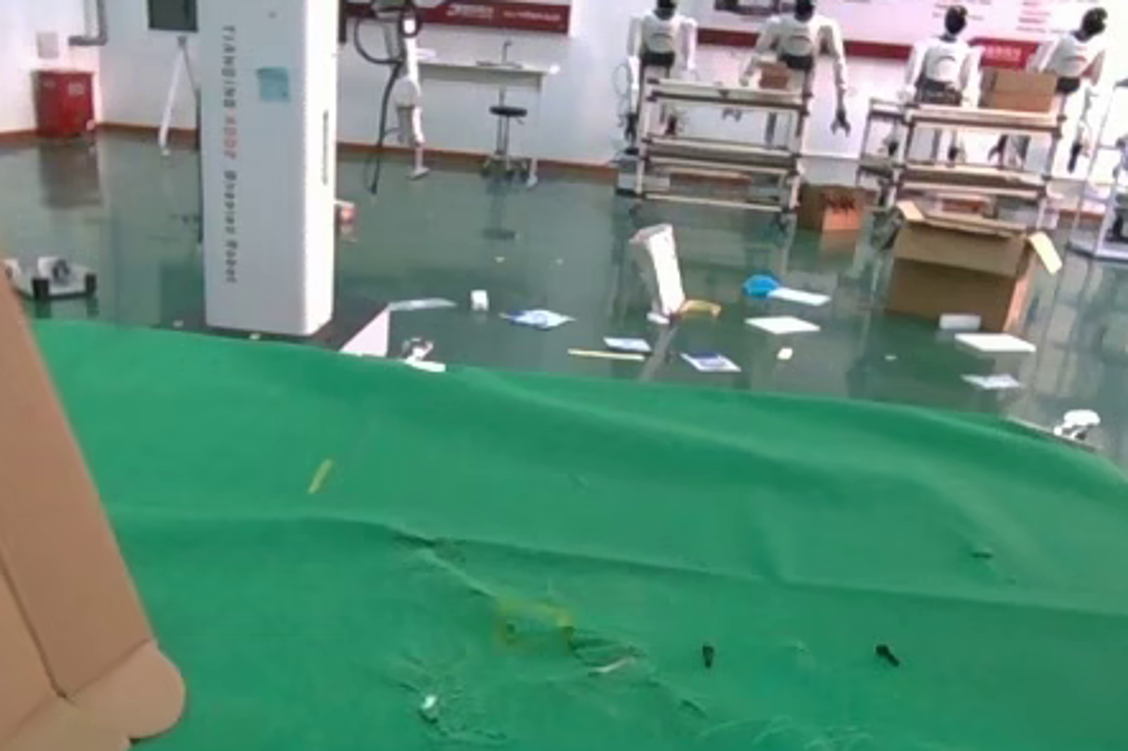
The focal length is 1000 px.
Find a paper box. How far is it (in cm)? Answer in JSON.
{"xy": [956, 263], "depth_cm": 395.3}
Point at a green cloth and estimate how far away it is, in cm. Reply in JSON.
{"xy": [441, 599], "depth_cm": 49.2}
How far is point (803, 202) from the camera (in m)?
5.870
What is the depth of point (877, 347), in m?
3.735
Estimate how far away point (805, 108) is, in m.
5.616
